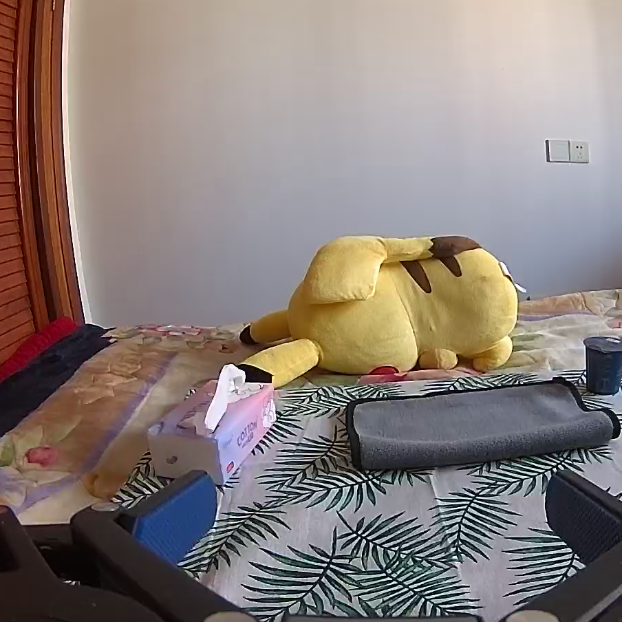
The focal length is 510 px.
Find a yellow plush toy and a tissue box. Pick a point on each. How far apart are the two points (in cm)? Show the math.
Yellow plush toy: at (373, 303), depth ~ 79.3 cm
Tissue box: at (179, 440), depth ~ 47.2 cm
Difference in the image plane ~ 24.8 cm
Depth difference = 79.3 - 47.2 = 32.1 cm
Total distance = sqrt(difference in the image plane**2 + depth difference**2) = sqrt(24.8**2 + 32.1**2) = 40.6 cm
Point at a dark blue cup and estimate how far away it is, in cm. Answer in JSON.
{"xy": [607, 353], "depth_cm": 62.9}
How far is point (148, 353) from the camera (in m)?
0.872
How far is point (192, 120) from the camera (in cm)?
161.1
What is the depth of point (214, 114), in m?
1.612
